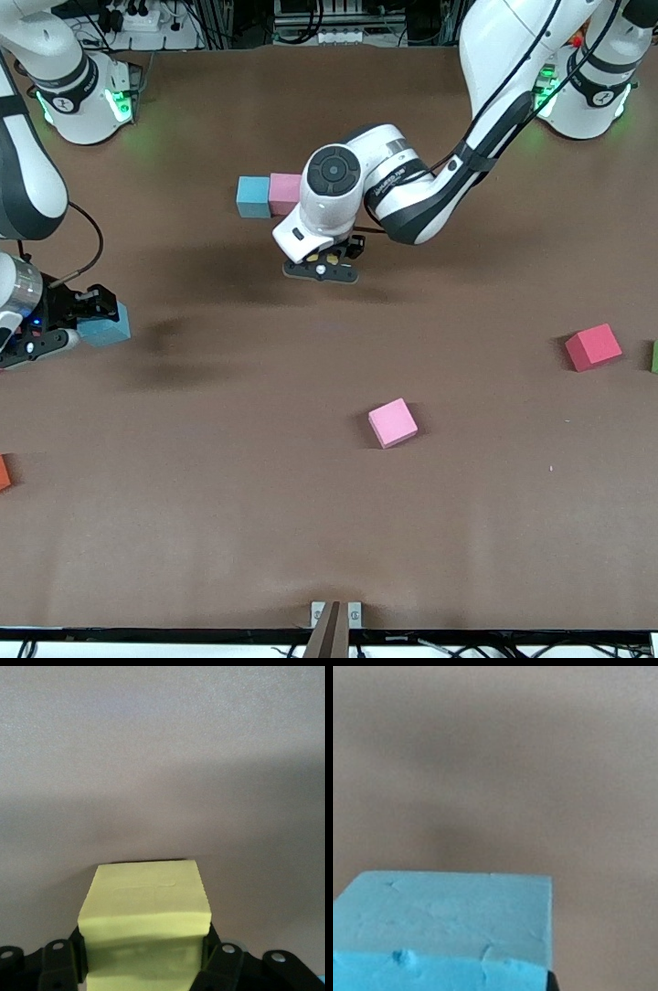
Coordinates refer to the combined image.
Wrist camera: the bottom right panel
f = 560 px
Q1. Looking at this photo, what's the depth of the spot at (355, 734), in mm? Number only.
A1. 300

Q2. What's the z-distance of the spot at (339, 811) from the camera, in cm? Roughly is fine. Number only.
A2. 31

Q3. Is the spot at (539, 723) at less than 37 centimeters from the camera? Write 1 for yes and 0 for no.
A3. 1

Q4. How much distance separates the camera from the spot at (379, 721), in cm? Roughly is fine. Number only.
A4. 30

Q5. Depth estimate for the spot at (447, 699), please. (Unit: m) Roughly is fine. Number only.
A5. 0.28

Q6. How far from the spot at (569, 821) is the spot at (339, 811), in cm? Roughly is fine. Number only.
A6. 13

